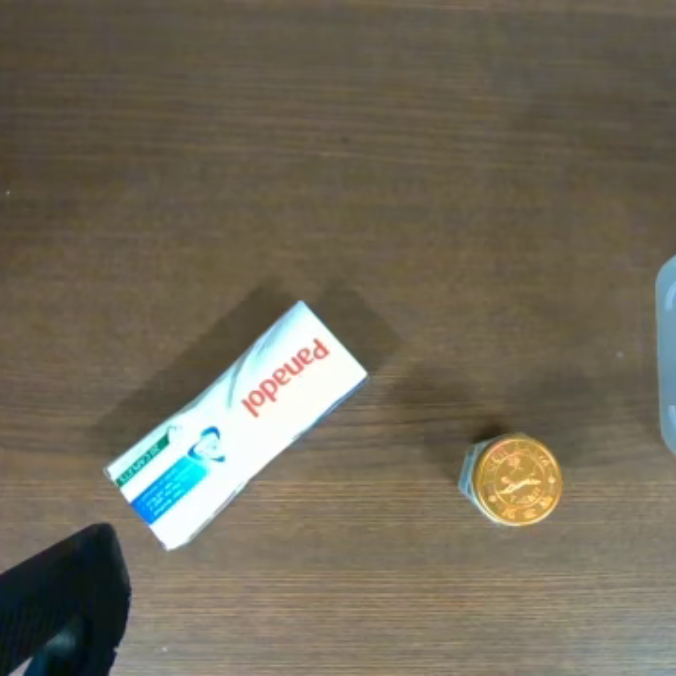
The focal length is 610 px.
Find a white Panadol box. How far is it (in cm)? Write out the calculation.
Pixel: (188, 466)
Endpoints: (139, 511), (337, 341)
Size in the image = sqrt((337 - 139)^2 + (511 - 341)^2) = 261 px
Physical size ≈ 11.8 cm
Depth = focal length * physical size / size in the image = 610 * 11.8 / 261 = 27.6 cm
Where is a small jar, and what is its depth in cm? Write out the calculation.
Pixel: (509, 481)
Endpoints: (511, 434), (511, 524)
Size in the image = 524 - 434 = 90 px
Physical size ≈ 3.9 cm
Depth = focal length * physical size / size in the image = 610 * 3.9 / 90 = 26.4 cm
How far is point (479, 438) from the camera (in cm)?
32.3
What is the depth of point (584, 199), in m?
0.35
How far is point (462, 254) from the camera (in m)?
0.34
